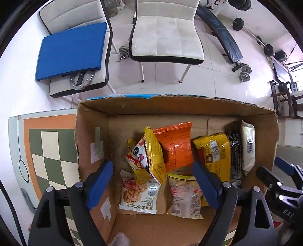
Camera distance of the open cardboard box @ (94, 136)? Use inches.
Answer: Roughly 6.2 inches.
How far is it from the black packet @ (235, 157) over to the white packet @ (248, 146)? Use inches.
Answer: Roughly 1.4 inches.
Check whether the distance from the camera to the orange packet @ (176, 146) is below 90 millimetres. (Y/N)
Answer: N.
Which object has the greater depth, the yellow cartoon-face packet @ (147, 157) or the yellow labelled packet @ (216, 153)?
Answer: The yellow labelled packet.
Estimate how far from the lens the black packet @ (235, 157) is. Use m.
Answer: Roughly 0.188 metres.
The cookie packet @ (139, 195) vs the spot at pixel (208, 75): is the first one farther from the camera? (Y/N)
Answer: N.
